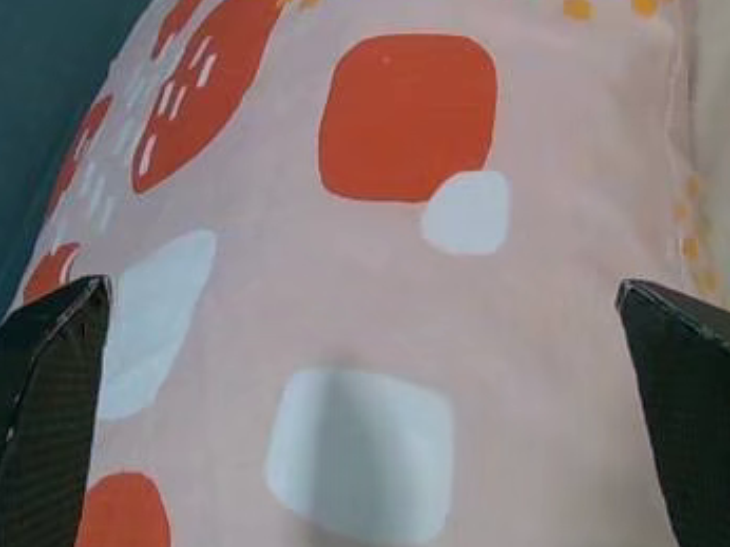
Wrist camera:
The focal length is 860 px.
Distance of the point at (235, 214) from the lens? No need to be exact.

23cm

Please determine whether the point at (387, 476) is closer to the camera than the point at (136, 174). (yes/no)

yes

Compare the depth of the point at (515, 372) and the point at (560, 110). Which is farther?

the point at (560, 110)

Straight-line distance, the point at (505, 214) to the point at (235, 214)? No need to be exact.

8cm

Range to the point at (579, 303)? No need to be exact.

19cm

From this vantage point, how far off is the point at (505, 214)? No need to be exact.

20cm

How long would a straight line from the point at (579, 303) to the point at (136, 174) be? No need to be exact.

19cm

